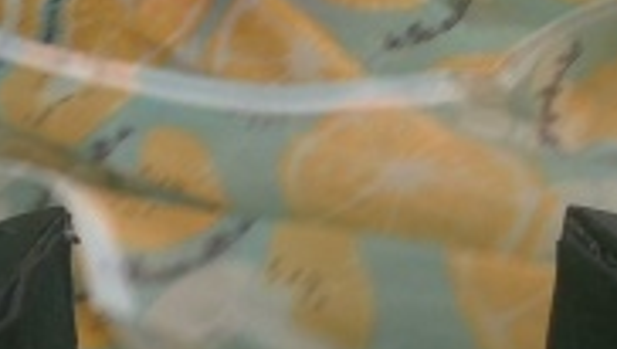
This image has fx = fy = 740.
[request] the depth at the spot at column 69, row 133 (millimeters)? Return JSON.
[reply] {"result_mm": 178}
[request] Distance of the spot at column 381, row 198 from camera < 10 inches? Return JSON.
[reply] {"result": true}
